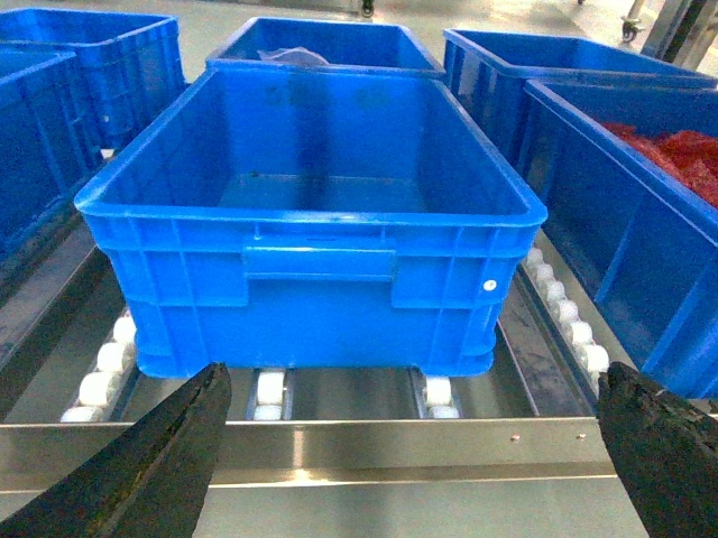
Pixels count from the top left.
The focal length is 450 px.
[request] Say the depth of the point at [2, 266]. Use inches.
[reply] 19.2 in
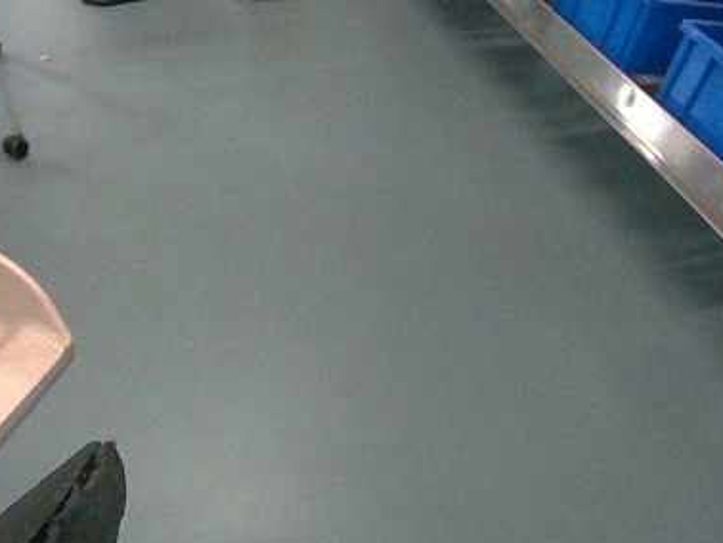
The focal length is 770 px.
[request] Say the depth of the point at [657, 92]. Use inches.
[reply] 59.6 in
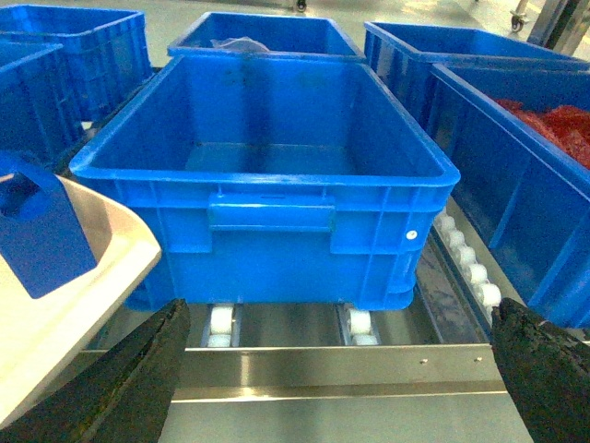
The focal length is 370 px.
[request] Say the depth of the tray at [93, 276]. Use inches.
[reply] 10.7 in
